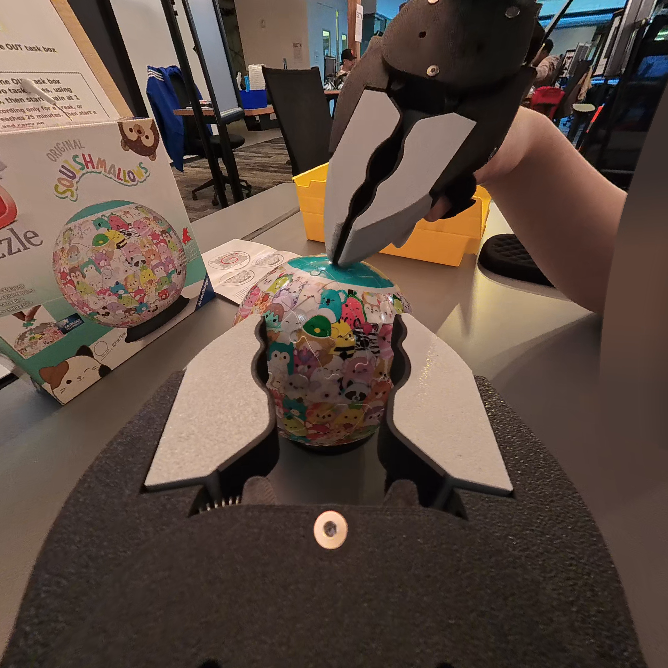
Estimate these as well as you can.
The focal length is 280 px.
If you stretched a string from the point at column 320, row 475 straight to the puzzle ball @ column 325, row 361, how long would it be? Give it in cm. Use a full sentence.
distance from the point at column 320, row 475 to the puzzle ball @ column 325, row 361 is roughly 10.8 centimetres

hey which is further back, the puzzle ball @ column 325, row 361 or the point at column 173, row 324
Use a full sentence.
Comparing the puzzle ball @ column 325, row 361 with the point at column 173, row 324, the object at greater depth is the point at column 173, row 324.

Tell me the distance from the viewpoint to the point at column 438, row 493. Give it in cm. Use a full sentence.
The distance between the camera and the point at column 438, row 493 comes out to 6.4 centimetres.

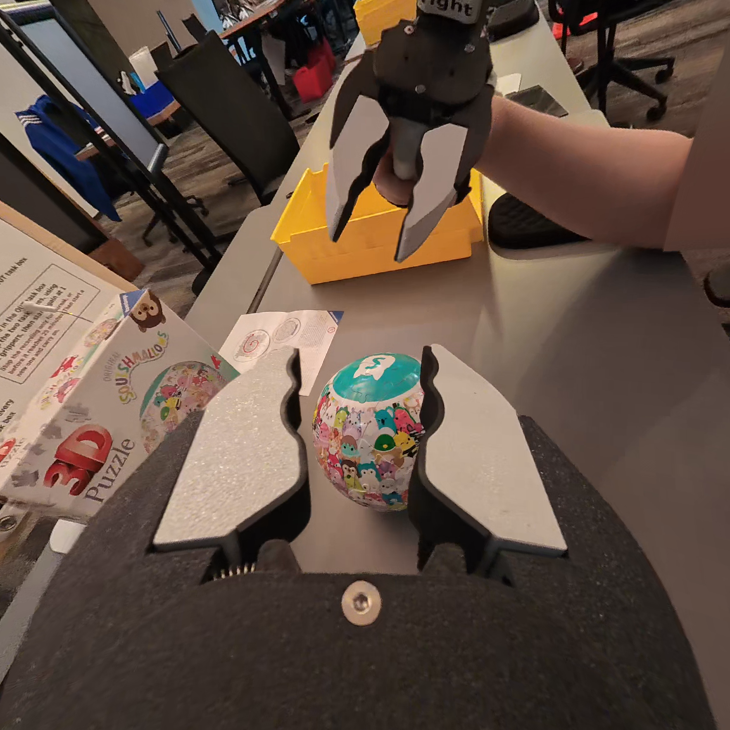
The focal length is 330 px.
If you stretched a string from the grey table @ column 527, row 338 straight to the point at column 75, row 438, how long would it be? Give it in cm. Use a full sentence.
distance from the grey table @ column 527, row 338 to the point at column 75, row 438 is roughly 42.4 centimetres

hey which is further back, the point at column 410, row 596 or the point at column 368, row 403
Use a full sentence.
Comparing the point at column 410, row 596 with the point at column 368, row 403, the object at greater depth is the point at column 368, row 403.

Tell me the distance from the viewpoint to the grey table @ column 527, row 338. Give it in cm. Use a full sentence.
The distance between the camera and the grey table @ column 527, row 338 comes out to 36.6 centimetres.

